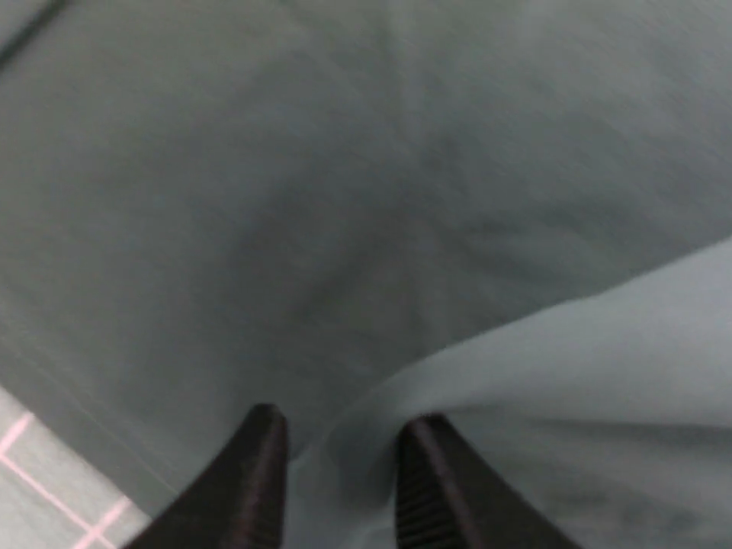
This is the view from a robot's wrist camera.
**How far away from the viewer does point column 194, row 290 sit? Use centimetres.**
18.5 centimetres

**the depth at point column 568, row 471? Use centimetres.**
14.6 centimetres

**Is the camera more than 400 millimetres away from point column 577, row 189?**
no

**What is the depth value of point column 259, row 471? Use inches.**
3.5 inches

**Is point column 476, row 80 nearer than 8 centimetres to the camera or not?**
no

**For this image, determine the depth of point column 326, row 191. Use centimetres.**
17.3 centimetres

